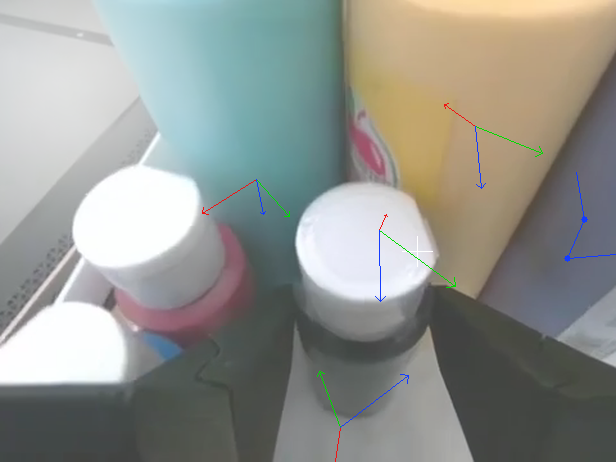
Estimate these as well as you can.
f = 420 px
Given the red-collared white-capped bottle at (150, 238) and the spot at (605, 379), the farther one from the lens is the red-collared white-capped bottle at (150, 238).
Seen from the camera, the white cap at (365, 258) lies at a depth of 7.6 centimeters.
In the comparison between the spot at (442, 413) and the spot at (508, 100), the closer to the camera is the spot at (508, 100).
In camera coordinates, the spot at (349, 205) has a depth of 8.3 centimeters.
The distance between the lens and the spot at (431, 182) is 8.5 centimeters.
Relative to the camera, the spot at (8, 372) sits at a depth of 6.5 centimeters.
